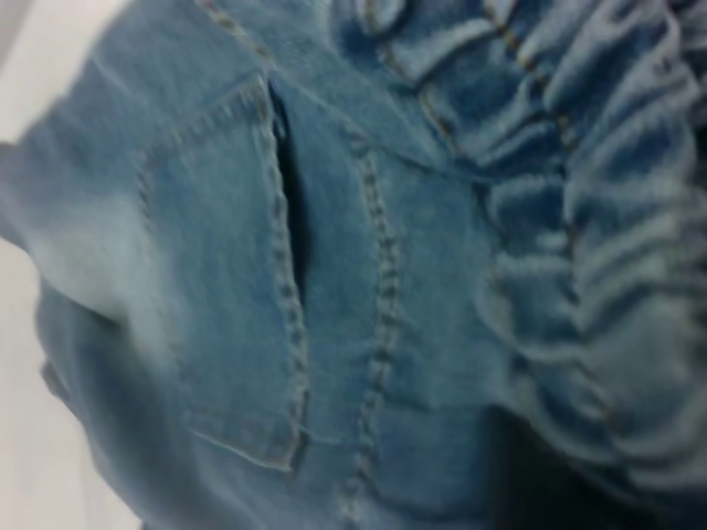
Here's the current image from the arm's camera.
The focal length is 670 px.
How big is the depth gap between the spot at pixel (44, 504) and the spot at pixel (70, 442)? Tell me briefly.
8.7 cm, approximately.

Distance from camera: which is greater, the spot at pixel (18, 74) or the spot at pixel (20, 453)? Tell me briefly.
the spot at pixel (20, 453)

What's the depth to the spot at pixel (59, 508)? Tell me briefly.
Depth: 56.8 cm.

From where this photo was taken, how far away is the spot at pixel (42, 422)? Tell me briefly.
Somewhere near 57.6 cm.

Tell me how far into the scene the spot at pixel (53, 501) sits, measured from the camera. Tell me briefly.
Looks like 57.9 cm.

I'm wondering how far the spot at pixel (20, 453) is from the spot at pixel (70, 442). Tell me briefly.
It's about 18.1 cm.

Could you tell me how far apart the spot at pixel (42, 422) and the spot at pixel (44, 504) really are? Tell me briefly.
They're about 8.6 cm apart.

Measure how far the spot at pixel (59, 508) and the spot at pixel (18, 74) are from each other. Tell me briefly.
Close to 35.1 cm.

